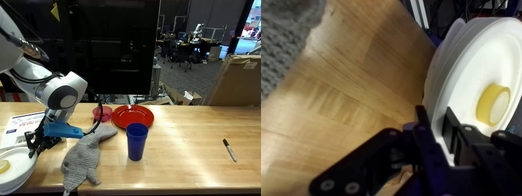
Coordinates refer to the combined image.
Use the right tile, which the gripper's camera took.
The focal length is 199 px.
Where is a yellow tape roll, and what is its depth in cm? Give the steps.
Position in the image: (492, 105)
Edge pixels: (483, 123), (501, 85)
Size in the image = sqrt((501 - 483)^2 + (123 - 85)^2) = 42 px
Physical size ≈ 4.4 cm
Depth = focal length * physical size / size in the image = 199 * 4.4 / 42 = 20.8 cm
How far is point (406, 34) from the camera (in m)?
0.201
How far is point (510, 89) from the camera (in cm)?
22.9
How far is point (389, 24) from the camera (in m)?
0.186
